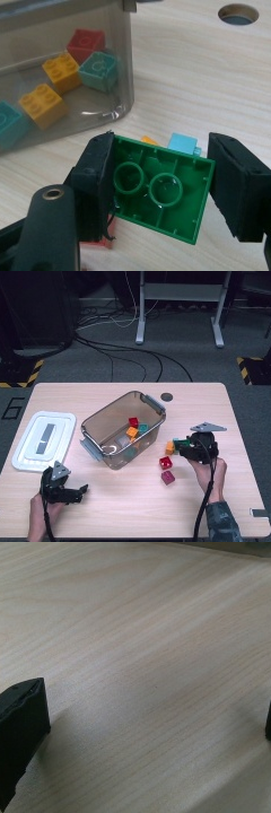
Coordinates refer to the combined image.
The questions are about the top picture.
**Question:** How much distance separates the camera from the green brick at (163, 187)?
**Answer:** roughly 92 mm

**Question:** Checking: how far is point (144, 50) from my camera right now?
**Answer:** roughly 291 mm

**Question:** Which one is farther, camera-wise: point (164, 91) or point (72, 179)?
**Answer:** point (164, 91)

**Question:** What is the Euclidean distance between point (119, 29) and the green brick at (163, 187)?
**Answer:** roughly 107 mm

**Question:** What's farther from the viewpoint: point (119, 29) or point (131, 147)?
**Answer:** point (119, 29)

**Question:** If I'm looking through this camera, how far away is point (99, 246)?
**Answer:** roughly 177 mm

